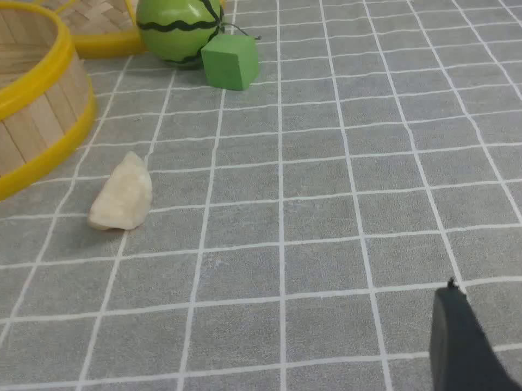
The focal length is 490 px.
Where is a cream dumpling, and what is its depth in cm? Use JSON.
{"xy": [119, 196], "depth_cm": 30.7}
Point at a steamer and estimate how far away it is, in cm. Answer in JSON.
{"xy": [19, 114], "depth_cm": 32.9}
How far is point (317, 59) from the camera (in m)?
0.47
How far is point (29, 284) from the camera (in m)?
0.28
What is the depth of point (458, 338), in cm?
8.9
